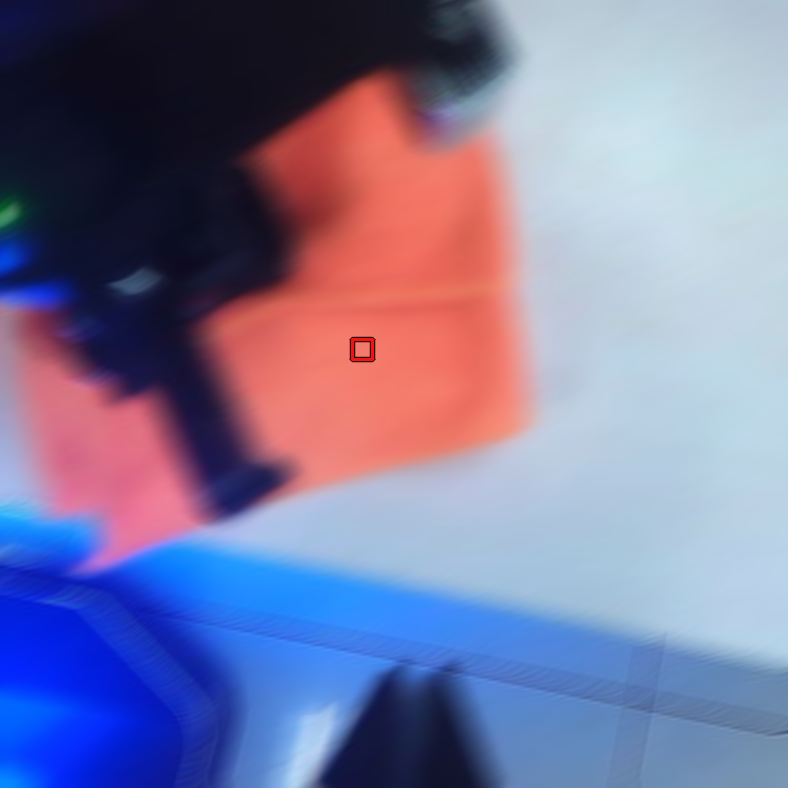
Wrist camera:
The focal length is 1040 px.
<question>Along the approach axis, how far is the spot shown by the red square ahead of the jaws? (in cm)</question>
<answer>20.9 cm.</answer>
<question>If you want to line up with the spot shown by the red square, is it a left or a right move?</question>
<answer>Left.</answer>
